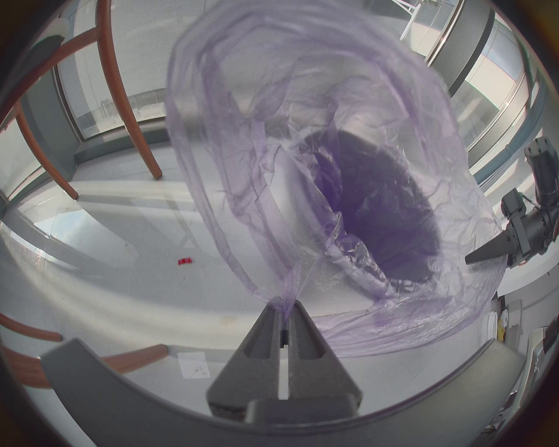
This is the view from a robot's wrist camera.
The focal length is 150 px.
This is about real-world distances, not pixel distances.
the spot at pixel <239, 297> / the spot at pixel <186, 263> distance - 129 mm.
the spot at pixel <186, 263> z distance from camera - 276 mm.
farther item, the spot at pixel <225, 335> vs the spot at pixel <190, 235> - The spot at pixel <190, 235>.
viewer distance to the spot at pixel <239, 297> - 272 mm.
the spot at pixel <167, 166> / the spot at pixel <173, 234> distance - 220 mm.
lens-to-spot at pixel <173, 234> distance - 293 mm.
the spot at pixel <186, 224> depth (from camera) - 309 mm.
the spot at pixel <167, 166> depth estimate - 361 mm.
